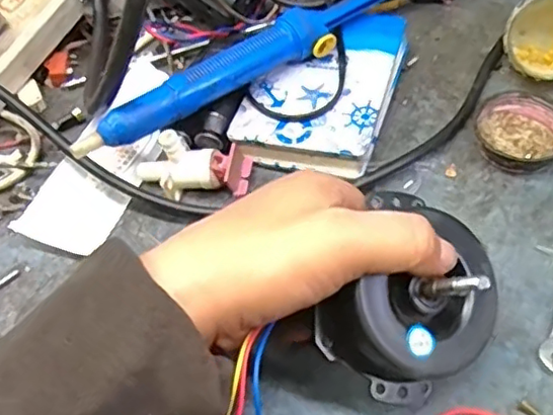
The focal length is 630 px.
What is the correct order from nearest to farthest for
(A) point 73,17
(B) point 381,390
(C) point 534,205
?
1. (B) point 381,390
2. (C) point 534,205
3. (A) point 73,17

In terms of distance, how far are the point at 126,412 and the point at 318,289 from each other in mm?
89

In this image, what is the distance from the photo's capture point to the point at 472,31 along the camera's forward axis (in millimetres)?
506

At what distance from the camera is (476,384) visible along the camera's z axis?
0.332 meters

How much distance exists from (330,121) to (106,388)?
24.5 centimetres

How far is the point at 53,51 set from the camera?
512mm

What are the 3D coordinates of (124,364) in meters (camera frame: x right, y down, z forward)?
(-0.056, 0.057, 0.231)

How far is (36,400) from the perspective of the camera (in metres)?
0.227

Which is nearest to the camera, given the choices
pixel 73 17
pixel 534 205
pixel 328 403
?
pixel 328 403

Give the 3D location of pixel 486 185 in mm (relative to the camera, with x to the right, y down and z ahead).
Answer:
(139, -14, 411)

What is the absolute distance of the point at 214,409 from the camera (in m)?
0.254

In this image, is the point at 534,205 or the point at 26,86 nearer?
the point at 534,205

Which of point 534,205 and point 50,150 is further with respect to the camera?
point 50,150

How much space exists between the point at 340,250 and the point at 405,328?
56mm

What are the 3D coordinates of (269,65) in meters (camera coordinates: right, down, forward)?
(-0.005, -0.100, 0.437)

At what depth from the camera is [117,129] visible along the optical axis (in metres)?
0.393

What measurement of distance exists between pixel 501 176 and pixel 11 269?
0.325 m

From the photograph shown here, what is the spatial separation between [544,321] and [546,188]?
9.8cm

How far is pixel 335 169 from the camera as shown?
0.411 m

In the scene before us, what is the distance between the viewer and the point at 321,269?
258mm

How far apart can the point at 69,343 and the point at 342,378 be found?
0.160 meters

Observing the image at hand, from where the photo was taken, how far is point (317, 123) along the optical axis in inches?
16.49

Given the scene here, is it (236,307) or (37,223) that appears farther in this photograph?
(37,223)
